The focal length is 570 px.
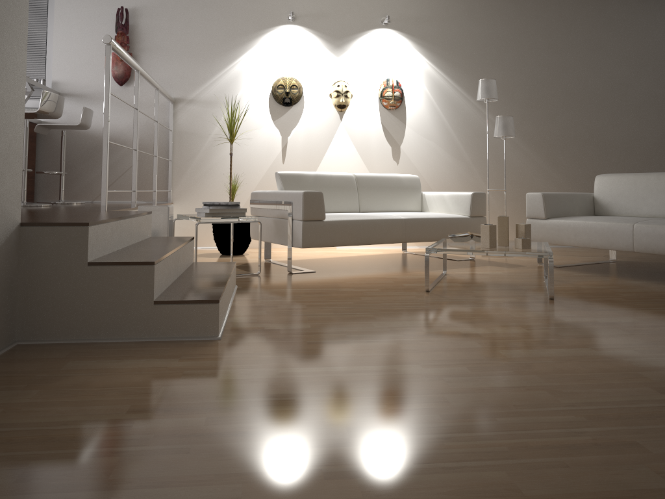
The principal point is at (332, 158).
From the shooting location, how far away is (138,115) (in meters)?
4.15

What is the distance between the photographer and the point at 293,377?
1.77 m

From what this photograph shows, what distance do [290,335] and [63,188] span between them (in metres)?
3.55

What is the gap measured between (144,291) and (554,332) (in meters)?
1.67

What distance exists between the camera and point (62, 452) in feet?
4.12

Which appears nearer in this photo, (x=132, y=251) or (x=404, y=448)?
(x=404, y=448)

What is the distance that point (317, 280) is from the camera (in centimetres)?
369

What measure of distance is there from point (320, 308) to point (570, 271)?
2.27m

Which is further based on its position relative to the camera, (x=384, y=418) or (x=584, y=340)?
(x=584, y=340)

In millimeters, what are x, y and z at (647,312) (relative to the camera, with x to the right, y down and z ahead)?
(1532, 750, 2764)

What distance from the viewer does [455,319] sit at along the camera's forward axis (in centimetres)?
259

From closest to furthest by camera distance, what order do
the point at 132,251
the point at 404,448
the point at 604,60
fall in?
the point at 404,448
the point at 132,251
the point at 604,60

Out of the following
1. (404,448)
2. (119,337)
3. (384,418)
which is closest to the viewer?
(404,448)

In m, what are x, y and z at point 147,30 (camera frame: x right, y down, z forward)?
(-1.86, -1.29, 5.70)

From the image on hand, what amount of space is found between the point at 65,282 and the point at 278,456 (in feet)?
4.28

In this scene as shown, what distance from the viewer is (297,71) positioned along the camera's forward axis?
5.85m

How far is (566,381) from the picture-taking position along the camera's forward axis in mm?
1755

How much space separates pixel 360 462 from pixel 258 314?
150cm

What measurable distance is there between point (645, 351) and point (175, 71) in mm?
4801

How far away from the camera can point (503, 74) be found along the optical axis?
6.10 meters

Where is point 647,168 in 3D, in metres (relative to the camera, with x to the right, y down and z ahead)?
(3.44, 0.11, 6.22)

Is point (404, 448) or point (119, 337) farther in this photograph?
point (119, 337)

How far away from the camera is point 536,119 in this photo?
20.1 feet
